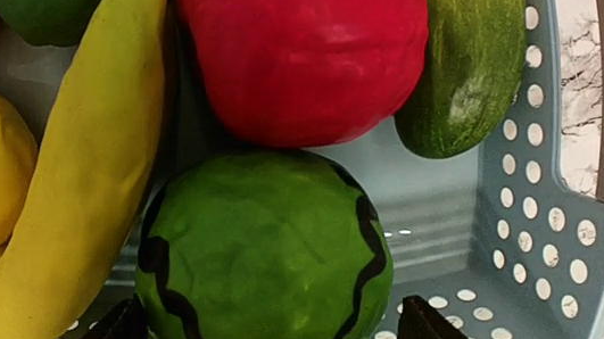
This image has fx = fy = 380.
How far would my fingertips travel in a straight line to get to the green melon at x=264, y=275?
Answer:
2.4 cm
